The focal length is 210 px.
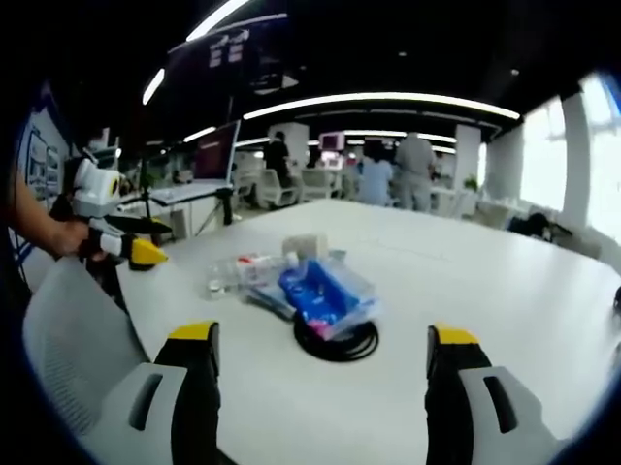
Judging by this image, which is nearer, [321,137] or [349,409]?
[349,409]

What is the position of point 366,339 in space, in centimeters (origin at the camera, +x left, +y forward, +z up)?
(-6.2, 24.2, -13.7)

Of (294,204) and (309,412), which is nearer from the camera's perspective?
(309,412)

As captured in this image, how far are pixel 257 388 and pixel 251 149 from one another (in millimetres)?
5588

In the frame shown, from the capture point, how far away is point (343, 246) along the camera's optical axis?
55.4cm

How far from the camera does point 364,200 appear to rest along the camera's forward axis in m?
2.642

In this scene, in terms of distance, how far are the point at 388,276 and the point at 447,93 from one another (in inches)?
173.27

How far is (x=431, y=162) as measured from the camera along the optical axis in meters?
2.261

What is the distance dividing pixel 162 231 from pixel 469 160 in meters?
6.086

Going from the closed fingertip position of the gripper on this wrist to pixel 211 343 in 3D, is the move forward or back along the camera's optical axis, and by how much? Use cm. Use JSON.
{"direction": "back", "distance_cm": 5.0}

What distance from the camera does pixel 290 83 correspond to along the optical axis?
279.5 centimetres

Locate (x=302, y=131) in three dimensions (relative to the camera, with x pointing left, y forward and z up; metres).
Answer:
(0.482, 5.236, 2.950)

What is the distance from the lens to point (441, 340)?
7.6 cm

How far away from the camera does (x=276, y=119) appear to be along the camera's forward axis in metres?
5.089

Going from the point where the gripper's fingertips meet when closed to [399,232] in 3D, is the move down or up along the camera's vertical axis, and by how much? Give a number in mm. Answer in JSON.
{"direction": "up", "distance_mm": 66}

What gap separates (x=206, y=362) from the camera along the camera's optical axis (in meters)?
0.063

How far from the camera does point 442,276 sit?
0.396 meters

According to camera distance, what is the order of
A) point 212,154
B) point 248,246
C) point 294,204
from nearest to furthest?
point 248,246 → point 212,154 → point 294,204

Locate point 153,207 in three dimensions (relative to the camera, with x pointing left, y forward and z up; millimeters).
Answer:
(1423, 1332, 244)

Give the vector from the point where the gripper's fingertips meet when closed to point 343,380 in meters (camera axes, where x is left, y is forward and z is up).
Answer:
(-0.016, 0.057, -0.104)

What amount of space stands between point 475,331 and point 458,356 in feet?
0.877

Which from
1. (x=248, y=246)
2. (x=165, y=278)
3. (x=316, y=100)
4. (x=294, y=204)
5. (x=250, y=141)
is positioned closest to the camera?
(x=165, y=278)

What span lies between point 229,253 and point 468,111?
18.871 feet

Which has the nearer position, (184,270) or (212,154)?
(184,270)

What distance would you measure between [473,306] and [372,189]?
2.415m

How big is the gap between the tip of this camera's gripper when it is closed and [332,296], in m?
0.151

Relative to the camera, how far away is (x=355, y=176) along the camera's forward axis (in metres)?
5.269
